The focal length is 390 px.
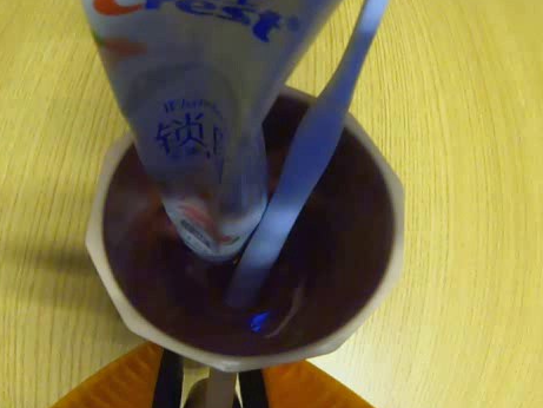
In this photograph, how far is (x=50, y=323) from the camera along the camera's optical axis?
162 millimetres

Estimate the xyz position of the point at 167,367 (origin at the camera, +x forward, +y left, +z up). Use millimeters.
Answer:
(114, 32, -64)

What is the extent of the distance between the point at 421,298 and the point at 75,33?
267mm

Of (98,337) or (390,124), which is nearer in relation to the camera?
(98,337)

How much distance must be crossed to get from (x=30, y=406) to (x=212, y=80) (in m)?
0.22

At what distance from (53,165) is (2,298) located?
0.292ft

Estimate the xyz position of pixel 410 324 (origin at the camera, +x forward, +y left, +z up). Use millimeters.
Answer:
(184, -76, -73)

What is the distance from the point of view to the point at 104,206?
0.08 m

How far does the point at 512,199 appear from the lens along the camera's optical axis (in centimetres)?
20.4

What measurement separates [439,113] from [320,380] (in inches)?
7.05

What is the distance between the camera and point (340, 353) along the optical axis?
0.585 feet

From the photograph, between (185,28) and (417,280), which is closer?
(185,28)

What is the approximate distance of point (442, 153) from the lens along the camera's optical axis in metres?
0.20

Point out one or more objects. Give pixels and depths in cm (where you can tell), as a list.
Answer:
- cup [237,231]
- top-heavy toothpaste [216,12]: 4.6 cm

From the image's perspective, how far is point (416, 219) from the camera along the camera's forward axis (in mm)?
194

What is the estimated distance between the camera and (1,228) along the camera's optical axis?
166 mm

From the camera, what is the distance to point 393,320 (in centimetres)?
18.4

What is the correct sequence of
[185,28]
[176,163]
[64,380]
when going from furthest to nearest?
[64,380] → [176,163] → [185,28]
